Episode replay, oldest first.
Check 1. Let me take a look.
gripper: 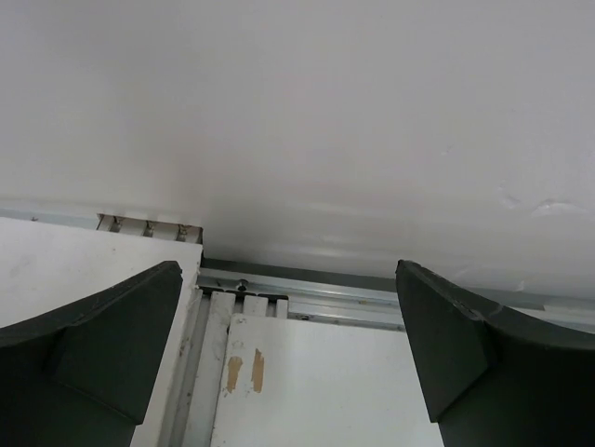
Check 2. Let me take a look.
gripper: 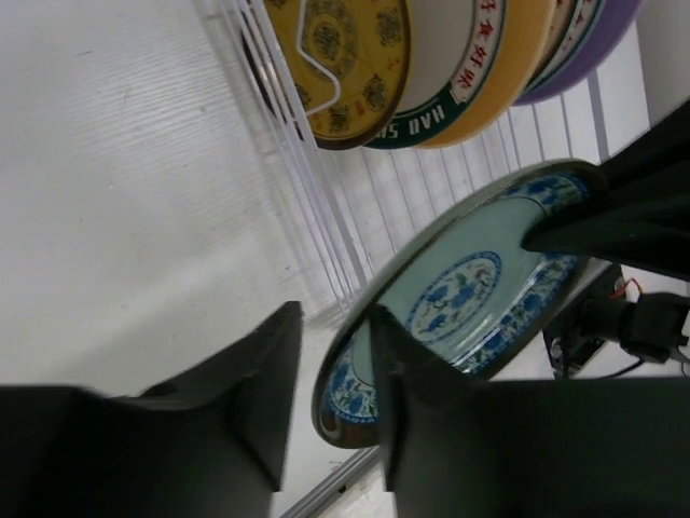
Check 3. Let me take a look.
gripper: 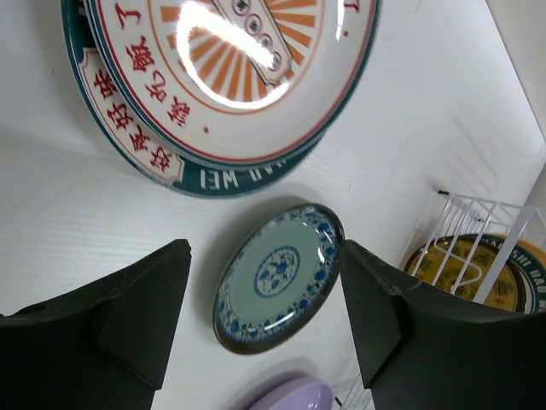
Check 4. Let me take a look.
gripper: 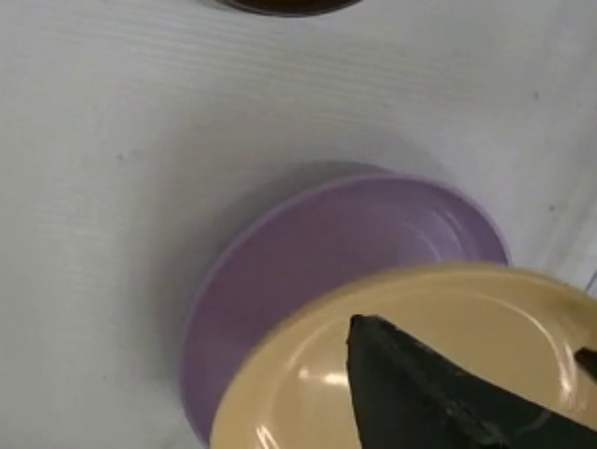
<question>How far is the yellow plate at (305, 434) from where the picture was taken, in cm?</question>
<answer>approximately 38.3cm</answer>
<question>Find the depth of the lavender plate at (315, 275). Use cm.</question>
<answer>approximately 42.1cm</answer>
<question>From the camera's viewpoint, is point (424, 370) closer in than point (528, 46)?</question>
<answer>yes</answer>
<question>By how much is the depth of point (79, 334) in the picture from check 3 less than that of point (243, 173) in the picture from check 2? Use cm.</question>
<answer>28.6cm</answer>
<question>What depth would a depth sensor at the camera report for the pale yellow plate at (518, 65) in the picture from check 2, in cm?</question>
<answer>approximately 25.4cm</answer>
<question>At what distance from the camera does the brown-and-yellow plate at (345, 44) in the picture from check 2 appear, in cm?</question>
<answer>approximately 28.7cm</answer>
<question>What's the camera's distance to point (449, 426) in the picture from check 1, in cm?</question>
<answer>approximately 9.9cm</answer>
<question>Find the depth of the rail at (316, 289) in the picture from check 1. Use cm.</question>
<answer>approximately 36.4cm</answer>
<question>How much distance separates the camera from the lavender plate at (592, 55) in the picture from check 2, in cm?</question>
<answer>approximately 31.7cm</answer>
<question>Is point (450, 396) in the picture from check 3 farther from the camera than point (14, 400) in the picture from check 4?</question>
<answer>no</answer>
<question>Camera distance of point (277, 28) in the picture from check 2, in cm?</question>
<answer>approximately 31.1cm</answer>
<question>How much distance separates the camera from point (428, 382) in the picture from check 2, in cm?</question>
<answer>approximately 7.8cm</answer>
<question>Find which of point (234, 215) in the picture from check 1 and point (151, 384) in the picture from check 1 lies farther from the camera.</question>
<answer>point (234, 215) in the picture from check 1</answer>
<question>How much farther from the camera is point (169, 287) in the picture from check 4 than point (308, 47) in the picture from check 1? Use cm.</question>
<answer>19.5cm</answer>
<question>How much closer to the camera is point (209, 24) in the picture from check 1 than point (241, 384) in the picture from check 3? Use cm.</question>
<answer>14.7cm</answer>
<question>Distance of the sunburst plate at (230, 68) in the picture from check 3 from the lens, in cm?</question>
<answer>approximately 19.4cm</answer>
